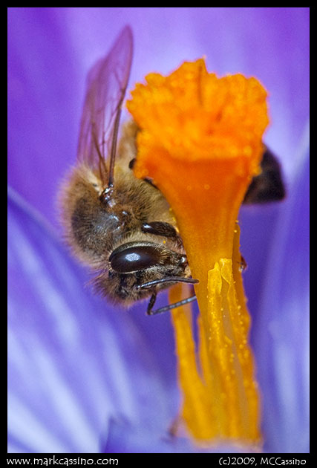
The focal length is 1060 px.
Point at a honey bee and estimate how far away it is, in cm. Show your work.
Position in the image: (123, 200)
Endpoints: (99, 62), (148, 313)
Size in pixels = sqrt((148 - 99)**2 + (313 - 62)**2) = 256 px
Actual size ~ 1.0 cm
Distance from the camera = focal length * actual size / size in pixels = 1060 * 1.0 / 256 = 4.1 cm
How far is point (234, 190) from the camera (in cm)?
3.9
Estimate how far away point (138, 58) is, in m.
0.053
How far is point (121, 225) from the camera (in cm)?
4.1
